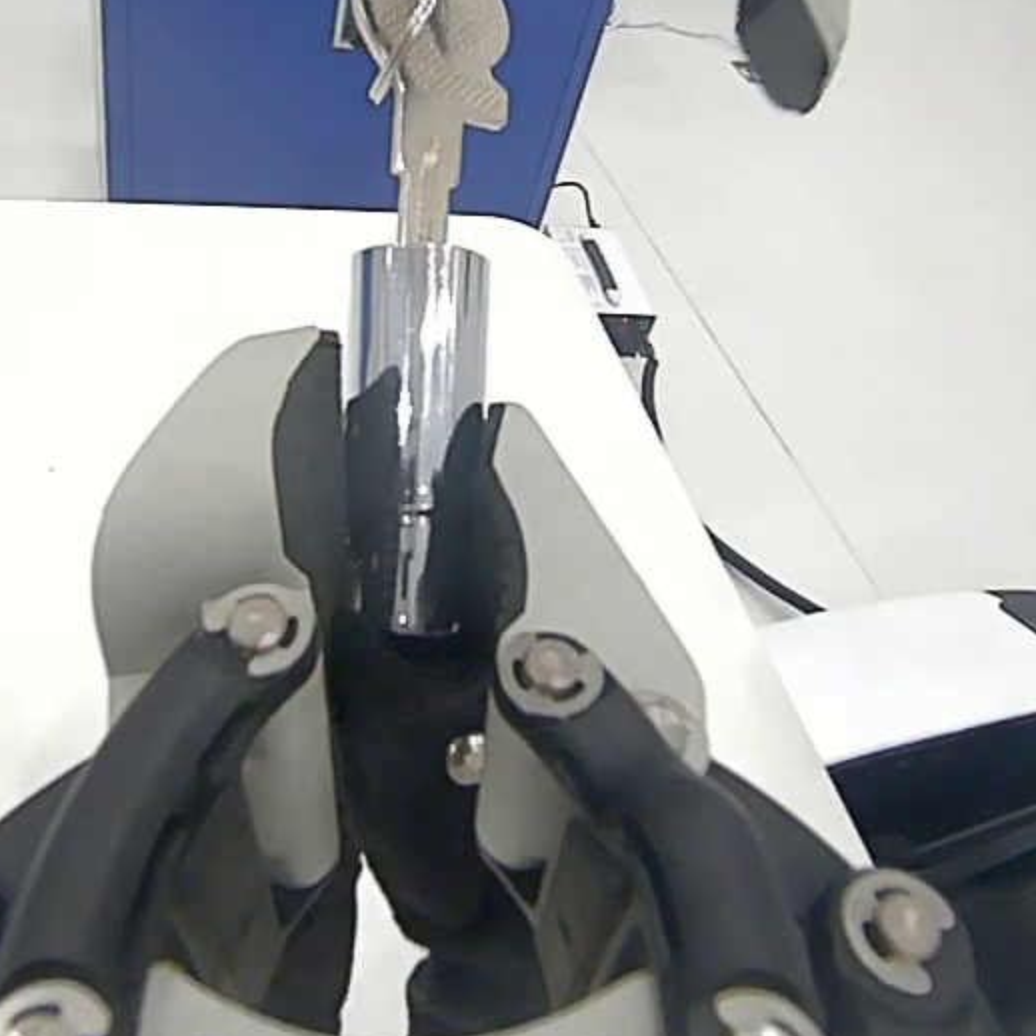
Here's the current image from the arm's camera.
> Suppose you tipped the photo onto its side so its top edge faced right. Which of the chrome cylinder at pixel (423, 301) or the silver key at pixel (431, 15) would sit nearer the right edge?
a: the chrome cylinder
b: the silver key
b: the silver key
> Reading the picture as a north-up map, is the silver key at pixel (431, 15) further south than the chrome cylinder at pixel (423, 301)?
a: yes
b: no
b: no
